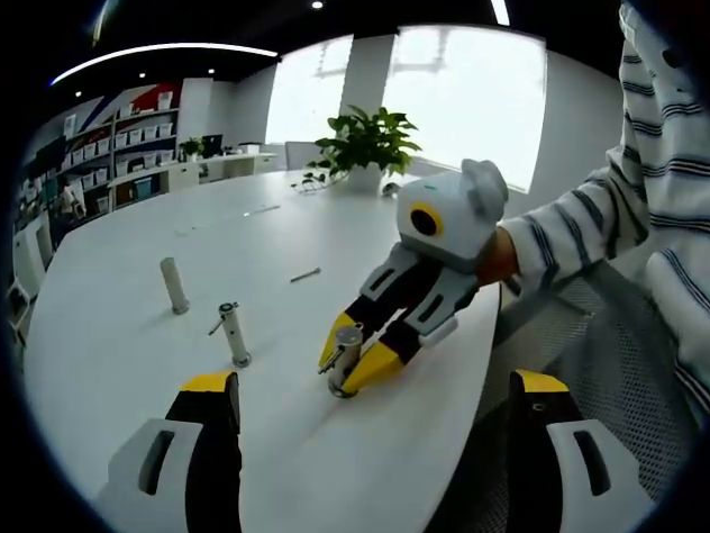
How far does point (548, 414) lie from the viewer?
0.054 metres

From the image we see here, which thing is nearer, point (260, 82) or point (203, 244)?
point (203, 244)

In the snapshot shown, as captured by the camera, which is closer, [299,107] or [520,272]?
[520,272]

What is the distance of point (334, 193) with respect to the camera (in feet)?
2.721

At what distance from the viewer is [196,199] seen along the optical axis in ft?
2.150

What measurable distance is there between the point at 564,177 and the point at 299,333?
2543 millimetres

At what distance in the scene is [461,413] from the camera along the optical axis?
0.164m

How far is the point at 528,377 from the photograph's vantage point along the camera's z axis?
0.082 m

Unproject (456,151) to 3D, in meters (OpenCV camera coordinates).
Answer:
(1.029, -1.200, 2.092)

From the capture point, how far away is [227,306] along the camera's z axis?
6.48 inches

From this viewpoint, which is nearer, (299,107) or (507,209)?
(507,209)

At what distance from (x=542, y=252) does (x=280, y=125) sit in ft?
14.006

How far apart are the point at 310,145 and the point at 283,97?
2.683m

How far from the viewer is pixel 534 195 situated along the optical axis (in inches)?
68.07

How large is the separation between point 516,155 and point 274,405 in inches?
101.21

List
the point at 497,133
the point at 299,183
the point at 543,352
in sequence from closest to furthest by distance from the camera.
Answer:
the point at 543,352
the point at 299,183
the point at 497,133

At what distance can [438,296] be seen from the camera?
6.78 inches

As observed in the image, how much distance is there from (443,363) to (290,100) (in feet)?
13.846

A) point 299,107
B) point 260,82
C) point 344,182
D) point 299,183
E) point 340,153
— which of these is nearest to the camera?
point 340,153

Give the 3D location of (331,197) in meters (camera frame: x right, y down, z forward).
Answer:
(-0.078, -0.231, 0.772)

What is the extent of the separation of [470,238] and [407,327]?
7.7 cm

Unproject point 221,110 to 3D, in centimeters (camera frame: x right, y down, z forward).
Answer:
(-306.4, -350.2, 390.0)

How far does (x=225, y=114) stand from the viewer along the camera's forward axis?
400.8 centimetres
